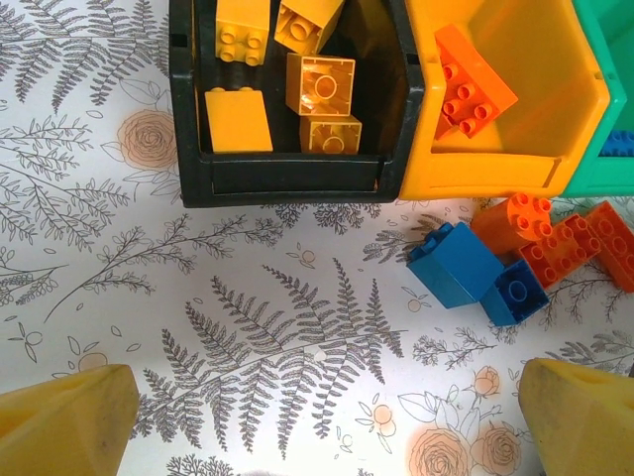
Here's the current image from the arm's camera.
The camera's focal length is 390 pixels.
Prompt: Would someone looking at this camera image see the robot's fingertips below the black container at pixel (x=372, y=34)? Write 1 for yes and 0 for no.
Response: 1

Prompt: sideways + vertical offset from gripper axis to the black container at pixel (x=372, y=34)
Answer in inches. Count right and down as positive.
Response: 1, -3

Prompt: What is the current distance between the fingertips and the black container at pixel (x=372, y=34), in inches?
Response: 8

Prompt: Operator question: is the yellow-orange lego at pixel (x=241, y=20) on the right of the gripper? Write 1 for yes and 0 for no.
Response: 0

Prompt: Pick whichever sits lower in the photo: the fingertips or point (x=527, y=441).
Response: point (x=527, y=441)

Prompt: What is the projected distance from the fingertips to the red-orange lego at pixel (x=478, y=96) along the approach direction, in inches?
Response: 7

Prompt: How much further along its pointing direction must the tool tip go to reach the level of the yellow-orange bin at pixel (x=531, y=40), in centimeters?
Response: 23

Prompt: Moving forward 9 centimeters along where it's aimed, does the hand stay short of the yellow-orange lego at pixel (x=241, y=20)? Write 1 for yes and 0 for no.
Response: 1

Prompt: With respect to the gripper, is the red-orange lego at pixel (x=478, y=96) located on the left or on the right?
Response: right

